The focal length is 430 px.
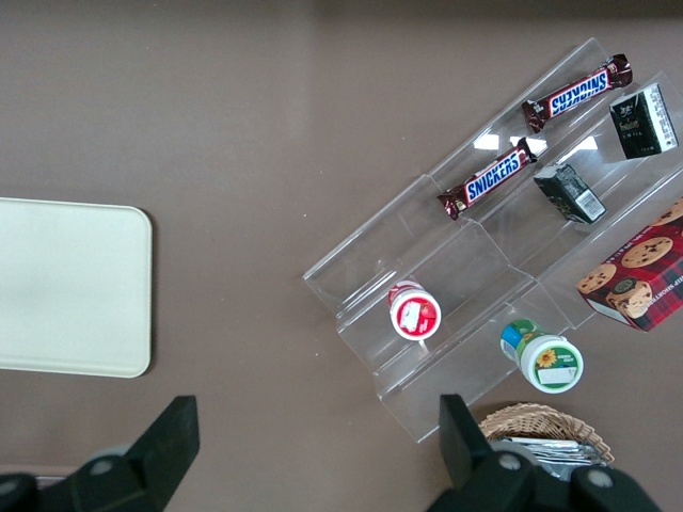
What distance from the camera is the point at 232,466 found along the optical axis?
0.659 metres

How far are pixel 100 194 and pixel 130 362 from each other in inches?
9.92

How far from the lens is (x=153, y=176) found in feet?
1.990

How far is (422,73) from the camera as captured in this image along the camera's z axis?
57.6 centimetres

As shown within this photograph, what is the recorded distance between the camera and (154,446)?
114 millimetres

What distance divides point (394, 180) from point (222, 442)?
1.553 ft

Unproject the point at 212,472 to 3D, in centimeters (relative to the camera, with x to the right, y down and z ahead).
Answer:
(-21.0, 34.1, 66.1)

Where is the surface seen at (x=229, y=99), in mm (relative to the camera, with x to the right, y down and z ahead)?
(-164, -213, 589)

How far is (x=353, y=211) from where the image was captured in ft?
1.974

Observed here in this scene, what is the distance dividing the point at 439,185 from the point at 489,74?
16.1 cm

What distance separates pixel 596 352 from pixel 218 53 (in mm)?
674

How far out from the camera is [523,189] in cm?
57.9

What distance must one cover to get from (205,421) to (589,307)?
56.6cm

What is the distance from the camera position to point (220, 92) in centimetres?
58.8

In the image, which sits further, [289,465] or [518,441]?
[289,465]

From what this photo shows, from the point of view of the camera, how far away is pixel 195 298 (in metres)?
0.625

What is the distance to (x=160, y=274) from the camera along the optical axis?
62.4cm

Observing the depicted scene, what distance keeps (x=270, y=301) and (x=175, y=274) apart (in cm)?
14.5

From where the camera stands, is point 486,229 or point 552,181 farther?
point 486,229

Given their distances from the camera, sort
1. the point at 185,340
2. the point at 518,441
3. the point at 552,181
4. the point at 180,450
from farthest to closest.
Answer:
the point at 185,340 → the point at 518,441 → the point at 552,181 → the point at 180,450

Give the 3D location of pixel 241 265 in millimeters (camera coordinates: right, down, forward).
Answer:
(-155, 18, 616)

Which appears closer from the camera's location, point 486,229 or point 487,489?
point 487,489

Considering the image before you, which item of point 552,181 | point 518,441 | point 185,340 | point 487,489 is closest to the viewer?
point 487,489
